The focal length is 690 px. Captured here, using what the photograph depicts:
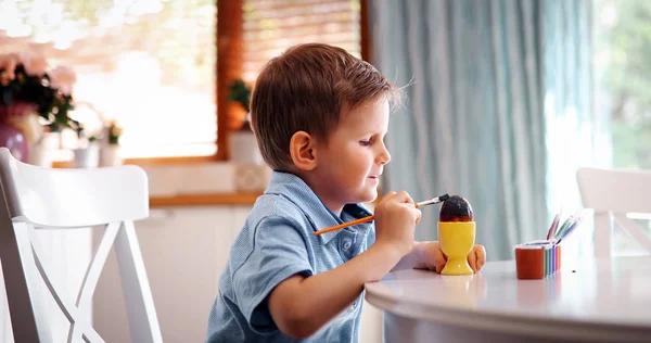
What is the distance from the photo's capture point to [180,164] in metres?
3.03

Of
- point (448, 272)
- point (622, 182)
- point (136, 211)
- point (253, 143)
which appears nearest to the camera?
point (448, 272)

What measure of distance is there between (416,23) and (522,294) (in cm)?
194

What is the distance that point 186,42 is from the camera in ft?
10.00

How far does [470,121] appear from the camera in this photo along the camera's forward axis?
2457 mm

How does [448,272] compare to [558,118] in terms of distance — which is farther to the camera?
[558,118]

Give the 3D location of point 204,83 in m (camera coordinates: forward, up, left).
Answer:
(3.05, 0.39, 0.54)

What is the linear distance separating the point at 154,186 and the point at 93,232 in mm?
319

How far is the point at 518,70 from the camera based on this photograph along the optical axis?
2.39m

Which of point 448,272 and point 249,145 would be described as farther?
point 249,145

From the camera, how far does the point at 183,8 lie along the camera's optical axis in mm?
3039

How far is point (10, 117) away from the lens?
6.84 ft

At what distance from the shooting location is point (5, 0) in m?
3.14

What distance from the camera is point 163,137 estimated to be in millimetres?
3113

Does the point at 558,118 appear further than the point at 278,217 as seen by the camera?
Yes

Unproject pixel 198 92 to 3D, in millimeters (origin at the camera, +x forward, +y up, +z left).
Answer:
(3055, 349, 565)

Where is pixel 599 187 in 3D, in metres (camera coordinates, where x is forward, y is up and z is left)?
(1.38, -0.03, -0.55)

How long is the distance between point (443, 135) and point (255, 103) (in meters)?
1.47

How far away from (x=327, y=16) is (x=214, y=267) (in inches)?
43.9

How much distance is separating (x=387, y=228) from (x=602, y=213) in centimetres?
67

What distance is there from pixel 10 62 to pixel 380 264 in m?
1.75

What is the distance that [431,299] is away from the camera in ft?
2.17

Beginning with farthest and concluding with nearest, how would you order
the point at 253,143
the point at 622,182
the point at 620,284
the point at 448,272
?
the point at 253,143, the point at 622,182, the point at 448,272, the point at 620,284
